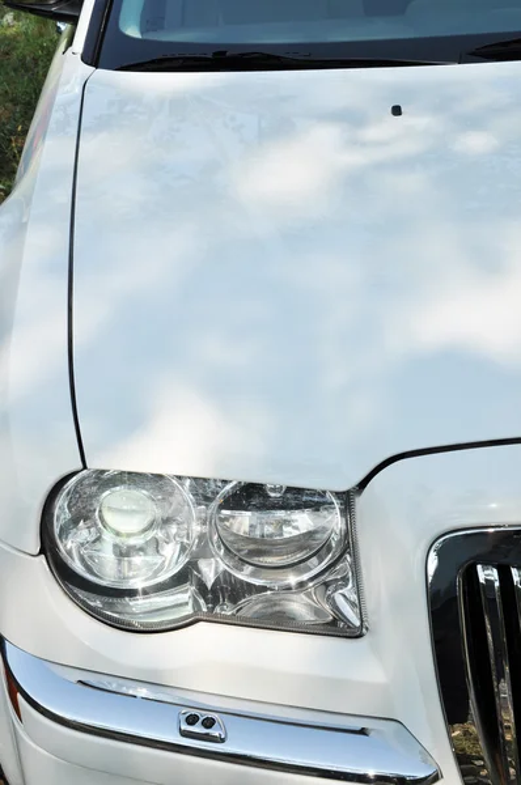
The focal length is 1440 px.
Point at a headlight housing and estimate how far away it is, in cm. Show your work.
Pixel: (203, 554)
Edges: (43, 533), (355, 569)
Apparent span = √((355 − 43)² + (569 − 533)²) = 314 px
Actual span ≈ 40.7 cm
Distance = focal length × actual span ÷ apparent span = 1440 × 40.7 ÷ 314 = 186.6 cm
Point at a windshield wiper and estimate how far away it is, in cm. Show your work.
Pixel: (265, 60)
Edges: (118, 68), (443, 63)
Apparent span = √((443 − 118)² + (68 − 63)²) = 325 px
Actual span ≈ 59.2 cm
Distance = focal length × actual span ÷ apparent span = 1440 × 59.2 ÷ 325 = 262.3 cm
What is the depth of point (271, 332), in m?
1.954
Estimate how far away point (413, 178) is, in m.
2.259
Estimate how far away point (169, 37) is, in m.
2.714
